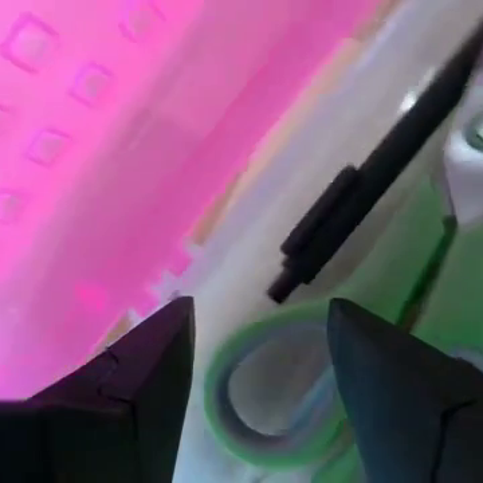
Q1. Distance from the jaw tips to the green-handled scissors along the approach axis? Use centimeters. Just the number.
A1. 1.2

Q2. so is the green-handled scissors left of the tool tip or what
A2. no

